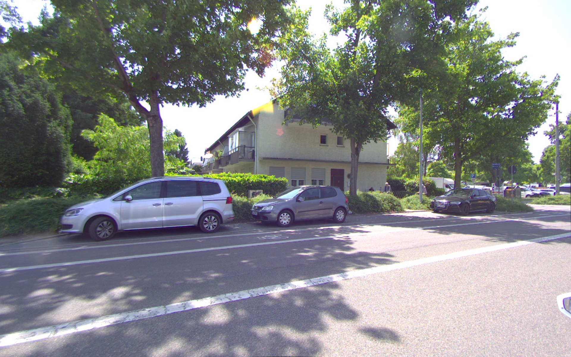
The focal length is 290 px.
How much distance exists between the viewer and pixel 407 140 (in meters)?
30.0

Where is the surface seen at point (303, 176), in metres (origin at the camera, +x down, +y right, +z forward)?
(-0.33, 1.24, 23.61)

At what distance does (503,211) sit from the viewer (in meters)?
17.3

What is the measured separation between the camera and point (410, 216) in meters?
14.0

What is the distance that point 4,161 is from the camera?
1142 cm

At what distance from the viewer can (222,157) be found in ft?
93.9

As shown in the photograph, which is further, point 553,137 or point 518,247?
point 553,137

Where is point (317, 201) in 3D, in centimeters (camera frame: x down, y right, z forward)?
(77, 117, 1143)

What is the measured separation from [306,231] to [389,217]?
236 inches

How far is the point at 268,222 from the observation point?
36.6 ft

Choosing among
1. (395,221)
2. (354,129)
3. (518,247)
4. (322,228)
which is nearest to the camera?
(518,247)

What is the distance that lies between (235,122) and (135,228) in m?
18.6

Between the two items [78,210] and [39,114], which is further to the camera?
[39,114]

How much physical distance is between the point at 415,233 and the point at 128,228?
8.40 meters

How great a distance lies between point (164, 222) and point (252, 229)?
2.65m

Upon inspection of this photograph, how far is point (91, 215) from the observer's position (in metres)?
7.98

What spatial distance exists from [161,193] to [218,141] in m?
32.7

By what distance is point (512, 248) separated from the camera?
6.65m

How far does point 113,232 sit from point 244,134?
18434mm

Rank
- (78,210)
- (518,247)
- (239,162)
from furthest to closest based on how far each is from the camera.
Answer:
(239,162)
(78,210)
(518,247)

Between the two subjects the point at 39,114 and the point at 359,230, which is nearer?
the point at 359,230

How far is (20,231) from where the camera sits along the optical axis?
8.30 metres

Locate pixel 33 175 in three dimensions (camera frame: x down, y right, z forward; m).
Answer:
(-0.19, -10.77, 12.42)
